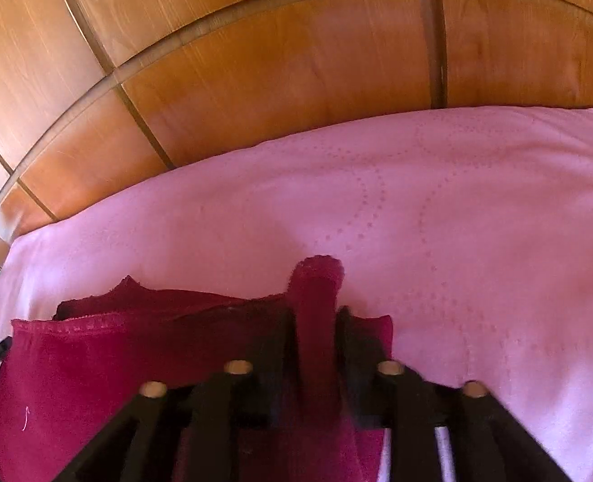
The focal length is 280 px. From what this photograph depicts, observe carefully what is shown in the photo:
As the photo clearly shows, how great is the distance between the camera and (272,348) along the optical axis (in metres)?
0.089

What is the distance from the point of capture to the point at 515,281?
124 mm

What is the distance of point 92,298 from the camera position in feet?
0.739

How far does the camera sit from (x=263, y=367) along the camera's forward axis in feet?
0.259

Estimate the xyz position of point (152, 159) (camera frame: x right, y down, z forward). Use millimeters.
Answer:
(-222, -124, 377)

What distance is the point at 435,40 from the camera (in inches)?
8.62

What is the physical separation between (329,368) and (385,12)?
313mm

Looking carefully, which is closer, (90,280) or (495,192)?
(495,192)

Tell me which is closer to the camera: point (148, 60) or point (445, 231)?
point (445, 231)

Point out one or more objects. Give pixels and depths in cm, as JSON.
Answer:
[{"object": "wooden headboard", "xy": [265, 72], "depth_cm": 27.5}]

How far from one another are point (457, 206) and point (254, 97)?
255 millimetres

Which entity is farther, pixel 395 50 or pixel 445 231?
pixel 395 50

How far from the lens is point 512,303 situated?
11.8cm

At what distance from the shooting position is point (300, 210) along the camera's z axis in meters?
0.218

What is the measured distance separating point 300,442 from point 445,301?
0.103 meters

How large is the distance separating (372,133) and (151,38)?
11.11 inches

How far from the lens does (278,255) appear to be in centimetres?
19.2

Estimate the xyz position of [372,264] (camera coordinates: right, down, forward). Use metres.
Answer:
(0.046, 0.014, 0.166)
